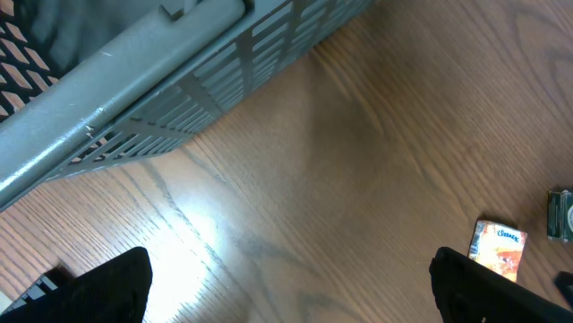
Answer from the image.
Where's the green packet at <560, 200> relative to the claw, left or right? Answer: Right, no doubt.
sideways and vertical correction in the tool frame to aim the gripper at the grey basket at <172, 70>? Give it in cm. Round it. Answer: The sideways and vertical offset from the gripper's axis to the grey basket at <172, 70> is 5 centimetres left and 5 centimetres up.
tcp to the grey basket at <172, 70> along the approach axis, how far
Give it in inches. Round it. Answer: Estimated 2 inches.
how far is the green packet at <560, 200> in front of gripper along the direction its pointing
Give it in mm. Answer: Estimated 241 millimetres.
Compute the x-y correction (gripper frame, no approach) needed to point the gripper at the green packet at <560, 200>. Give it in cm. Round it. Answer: The gripper should go 35 centimetres right and 13 centimetres down.
